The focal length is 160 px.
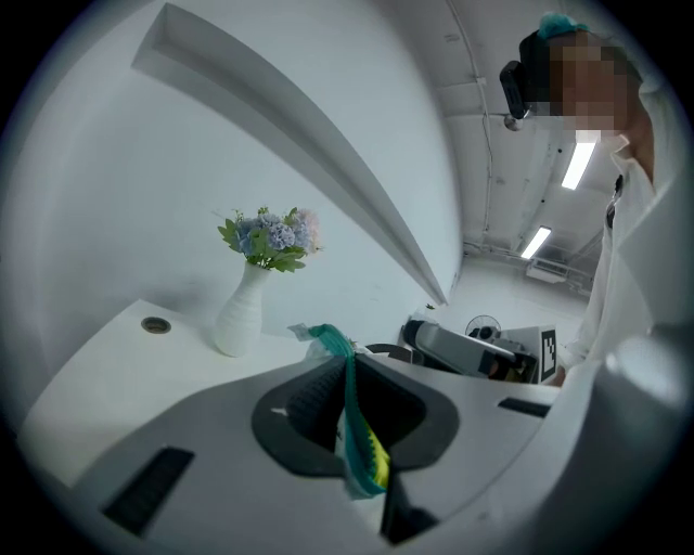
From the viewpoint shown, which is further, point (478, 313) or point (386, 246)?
point (478, 313)

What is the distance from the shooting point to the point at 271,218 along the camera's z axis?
0.249 metres

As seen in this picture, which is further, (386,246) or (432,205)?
(432,205)

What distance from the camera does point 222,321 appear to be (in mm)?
271

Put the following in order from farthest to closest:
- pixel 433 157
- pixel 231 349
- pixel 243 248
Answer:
pixel 433 157 → pixel 231 349 → pixel 243 248

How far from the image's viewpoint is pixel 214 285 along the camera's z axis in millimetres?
442

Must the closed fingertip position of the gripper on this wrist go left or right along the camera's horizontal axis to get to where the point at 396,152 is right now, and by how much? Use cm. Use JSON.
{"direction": "right", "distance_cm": 24.1}

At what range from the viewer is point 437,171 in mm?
1232

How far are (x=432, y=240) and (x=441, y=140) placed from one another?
1038 millimetres

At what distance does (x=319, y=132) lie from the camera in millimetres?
479

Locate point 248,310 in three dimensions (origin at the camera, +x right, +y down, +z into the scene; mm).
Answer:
(-201, 68, 297)

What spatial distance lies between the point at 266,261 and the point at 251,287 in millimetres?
62

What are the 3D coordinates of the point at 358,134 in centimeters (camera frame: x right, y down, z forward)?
(3.8, -54.7, 51.0)

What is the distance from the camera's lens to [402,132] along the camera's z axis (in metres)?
0.712

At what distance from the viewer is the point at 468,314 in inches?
151.91

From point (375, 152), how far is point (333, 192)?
0.852 ft

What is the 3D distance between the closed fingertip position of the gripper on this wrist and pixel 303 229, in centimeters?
22.1

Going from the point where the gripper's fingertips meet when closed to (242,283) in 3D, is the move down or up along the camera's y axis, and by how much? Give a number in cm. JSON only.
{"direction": "up", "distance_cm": 4.1}

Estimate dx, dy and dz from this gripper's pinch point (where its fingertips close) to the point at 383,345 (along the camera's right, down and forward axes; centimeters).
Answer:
(30.0, 55.2, 126.0)

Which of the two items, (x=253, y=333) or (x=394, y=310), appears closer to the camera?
(x=253, y=333)

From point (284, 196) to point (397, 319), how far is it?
5.413ft

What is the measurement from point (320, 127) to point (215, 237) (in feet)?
1.686

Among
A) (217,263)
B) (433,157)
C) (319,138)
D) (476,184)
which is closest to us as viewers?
(217,263)

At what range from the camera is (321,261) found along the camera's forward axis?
2.481 feet

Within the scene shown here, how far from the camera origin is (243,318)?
28.8 cm

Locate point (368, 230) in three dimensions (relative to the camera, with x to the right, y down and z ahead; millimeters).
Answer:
(117, -281, 950)

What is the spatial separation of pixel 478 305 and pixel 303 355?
4.994 m
